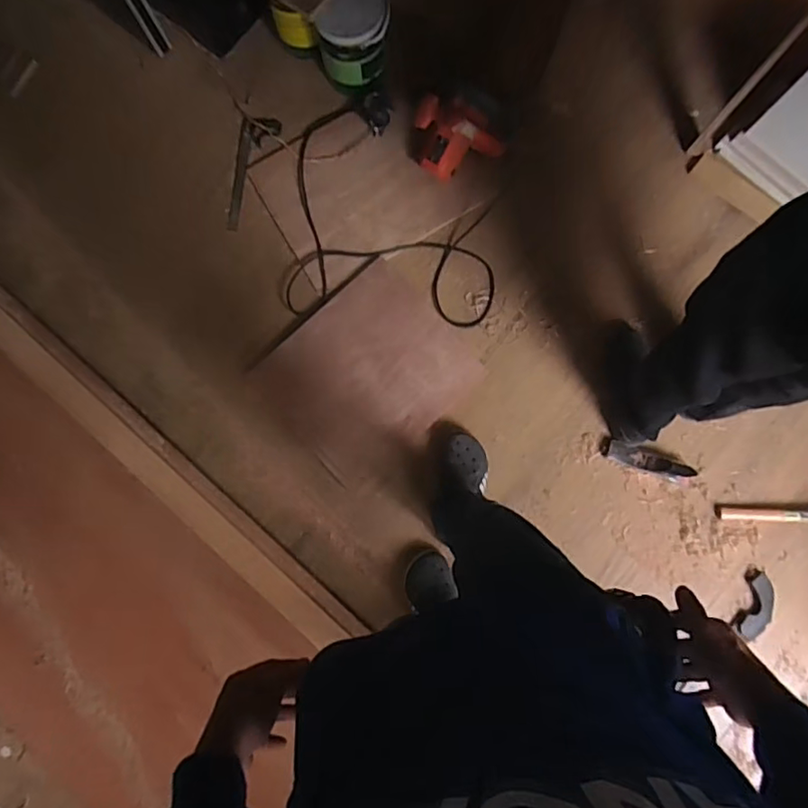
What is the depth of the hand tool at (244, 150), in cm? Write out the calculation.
Edges: (252, 117), (234, 231)
Real size across the view ≈ 30.0 cm
Size in pixels = √((252 − 234)² + (231 − 117)²) = 115 px
Focal length ≈ 570 px
Depth = focal length × real size ÷ size in pixels = 570 × 30.0 ÷ 115 = 148.7 cm
